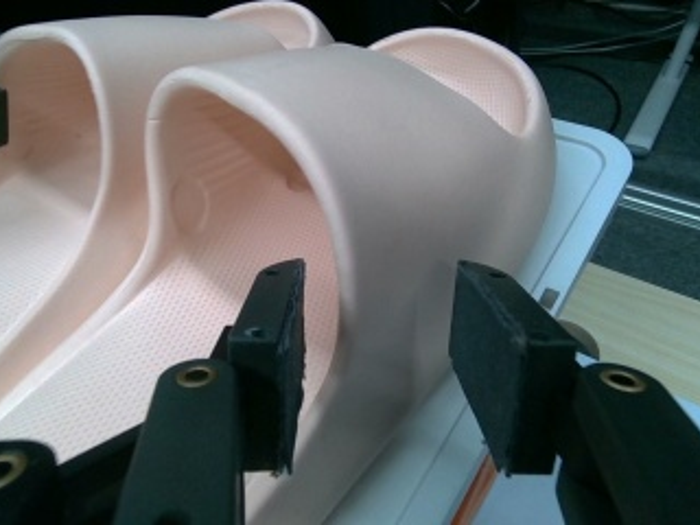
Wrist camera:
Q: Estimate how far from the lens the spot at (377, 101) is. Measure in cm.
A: 10.5 cm or so.
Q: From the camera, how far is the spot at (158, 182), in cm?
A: I'd say 13.9 cm.
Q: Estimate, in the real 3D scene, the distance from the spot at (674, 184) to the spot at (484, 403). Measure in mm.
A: It comes to 1460 mm.
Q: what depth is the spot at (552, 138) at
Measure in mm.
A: I'd estimate 168 mm.
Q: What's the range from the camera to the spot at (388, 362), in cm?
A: The depth is 10.1 cm.
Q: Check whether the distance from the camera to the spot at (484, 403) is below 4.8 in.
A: yes
